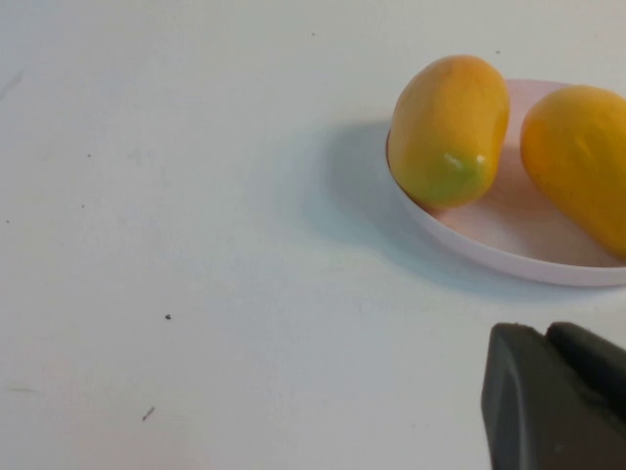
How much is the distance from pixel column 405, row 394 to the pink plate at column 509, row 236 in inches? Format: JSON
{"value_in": 4.5}

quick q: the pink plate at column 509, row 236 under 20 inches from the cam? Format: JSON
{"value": true}

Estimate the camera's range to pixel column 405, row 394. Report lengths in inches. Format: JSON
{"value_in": 9.8}

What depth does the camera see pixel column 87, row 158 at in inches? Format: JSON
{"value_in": 15.3}

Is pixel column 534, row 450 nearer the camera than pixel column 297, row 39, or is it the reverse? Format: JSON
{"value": "pixel column 534, row 450"}

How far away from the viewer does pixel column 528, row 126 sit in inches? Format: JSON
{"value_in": 12.3}

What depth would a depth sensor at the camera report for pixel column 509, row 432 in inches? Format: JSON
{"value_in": 3.9}

